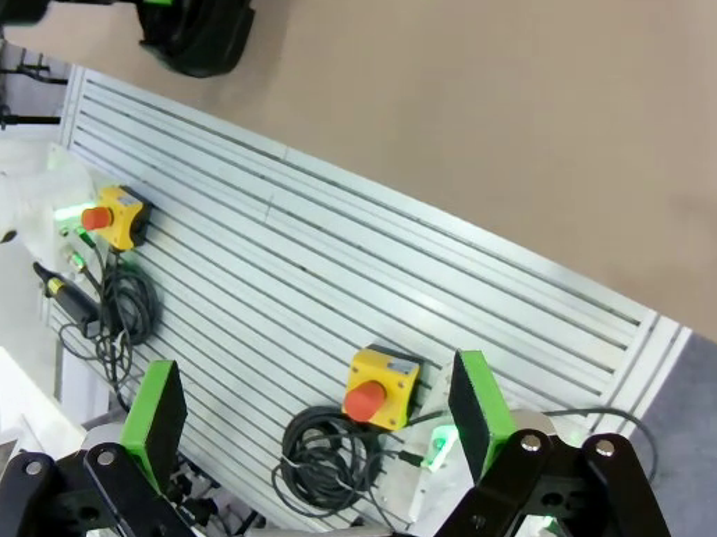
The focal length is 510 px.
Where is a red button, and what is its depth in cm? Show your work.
Location: (366, 399)
Edges: (349, 416), (381, 384)
Span in pixels = sqrt((381 - 349)^2 + (416 - 384)^2) = 45 px
Real span ≈ 4.9 cm
Depth = focal length * real span / span in pixels = 510 * 4.9 / 45 = 55.5 cm
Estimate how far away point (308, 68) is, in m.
0.46
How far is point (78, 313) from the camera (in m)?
0.89
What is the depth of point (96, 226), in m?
0.73
